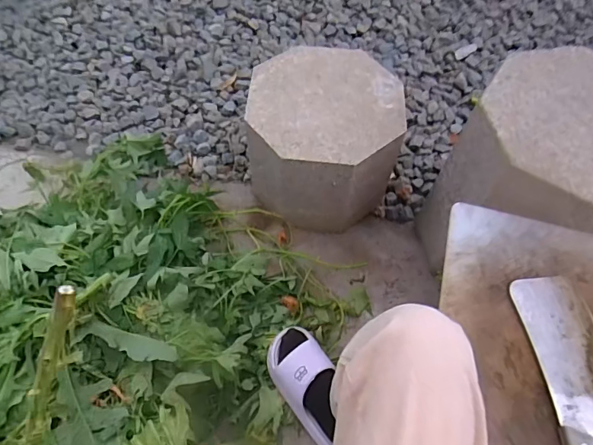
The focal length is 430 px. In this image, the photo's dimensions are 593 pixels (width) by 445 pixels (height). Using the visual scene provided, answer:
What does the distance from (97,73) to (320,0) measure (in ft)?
2.242

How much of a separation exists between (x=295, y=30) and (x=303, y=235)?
0.676 metres

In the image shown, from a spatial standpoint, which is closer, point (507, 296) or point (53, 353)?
point (53, 353)

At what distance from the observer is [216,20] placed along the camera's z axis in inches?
49.41

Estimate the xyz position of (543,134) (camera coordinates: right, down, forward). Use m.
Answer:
(0.334, -0.119, 0.575)

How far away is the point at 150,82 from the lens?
1133 millimetres

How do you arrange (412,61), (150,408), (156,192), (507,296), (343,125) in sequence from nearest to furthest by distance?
(507,296)
(150,408)
(343,125)
(156,192)
(412,61)

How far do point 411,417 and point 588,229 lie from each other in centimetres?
42.6

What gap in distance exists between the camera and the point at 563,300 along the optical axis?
0.512 metres

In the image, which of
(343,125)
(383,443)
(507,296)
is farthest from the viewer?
(343,125)

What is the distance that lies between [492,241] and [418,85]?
0.691 metres

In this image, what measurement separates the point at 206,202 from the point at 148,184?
176mm

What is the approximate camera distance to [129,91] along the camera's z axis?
1.120 metres

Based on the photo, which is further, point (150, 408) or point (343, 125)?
point (343, 125)

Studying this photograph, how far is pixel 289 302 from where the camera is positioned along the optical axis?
824mm

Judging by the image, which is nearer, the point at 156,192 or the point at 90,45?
the point at 156,192

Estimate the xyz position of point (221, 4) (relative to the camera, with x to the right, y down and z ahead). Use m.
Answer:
(-0.230, -0.665, 1.298)

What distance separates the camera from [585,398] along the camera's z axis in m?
0.456

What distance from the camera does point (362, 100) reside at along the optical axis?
779 mm

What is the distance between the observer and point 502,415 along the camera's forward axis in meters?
0.455

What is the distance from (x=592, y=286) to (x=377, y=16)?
3.331ft

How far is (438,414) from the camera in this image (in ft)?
1.079

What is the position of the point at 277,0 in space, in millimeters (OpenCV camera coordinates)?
(-58, -672, 1288)
